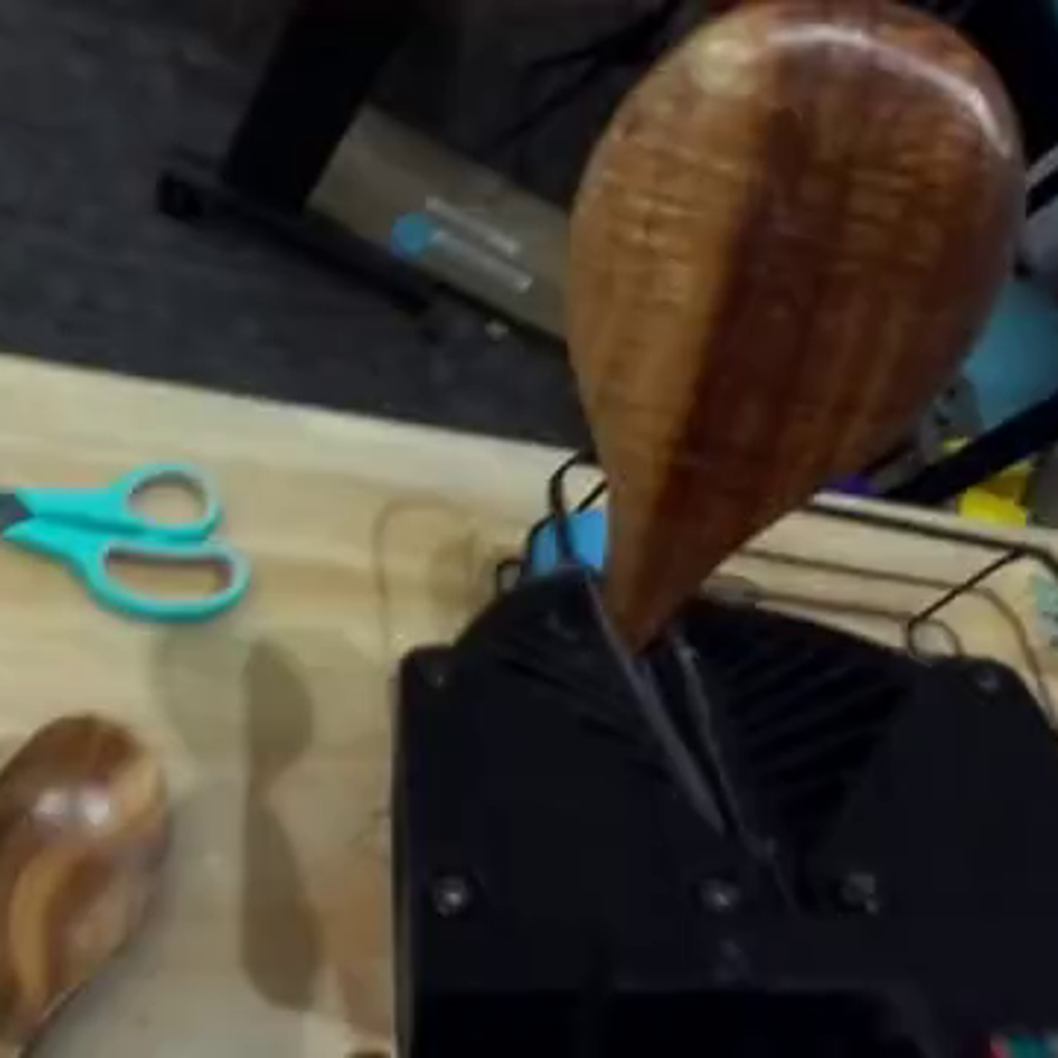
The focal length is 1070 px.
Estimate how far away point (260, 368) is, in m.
1.768
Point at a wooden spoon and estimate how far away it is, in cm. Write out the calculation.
Location: (74, 809)
Edges: (67, 718), (67, 994)
Size in the image = 994 - 718 = 276 px
Actual size ≈ 9.7 cm
Depth = focal length · actual size / size in the image = 1070 · 9.7 / 276 = 37.6 cm
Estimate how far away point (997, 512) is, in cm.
183.1
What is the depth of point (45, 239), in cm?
167.5
